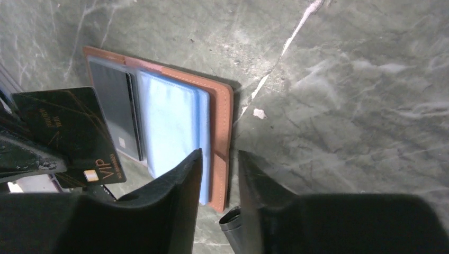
1. If you stood in front of the camera facing into its lens, which hand would be on the side of the dark card at (x=61, y=115): left or right?
Right
2. If this photo were printed on thin paper and viewed from the back against a light, which side would the dark card at (x=61, y=115) be on, right or left?
Right
